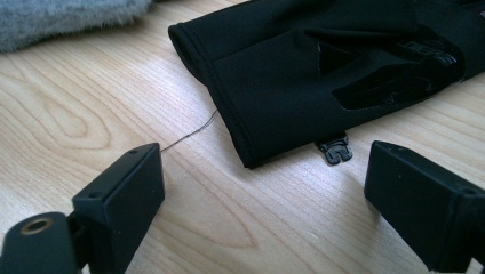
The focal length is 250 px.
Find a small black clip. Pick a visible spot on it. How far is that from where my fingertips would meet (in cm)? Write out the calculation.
Where the fingertips would meet: at (261, 151), depth ≈ 11.2 cm
Small black clip: at (332, 145), depth ≈ 10.8 cm
Forward = object depth - fingertip depth = 10.8 - 11.2 = -0.4 cm
Right of the fingertips ≈ 3.0 cm
Down from the fingertips ≈ -0.3 cm
Straight-line distance = sqrt(forward^2 + right^2 + down^2) = sqrt((-0.4)^2 + 3.0^2 + (-0.3)^2) = 3.0 cm
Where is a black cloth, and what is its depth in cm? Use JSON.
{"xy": [309, 65], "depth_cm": 11.7}
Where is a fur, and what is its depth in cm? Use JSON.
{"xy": [34, 19], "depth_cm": 13.3}
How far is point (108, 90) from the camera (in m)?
0.125
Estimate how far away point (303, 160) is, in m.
0.107
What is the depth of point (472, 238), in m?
0.056
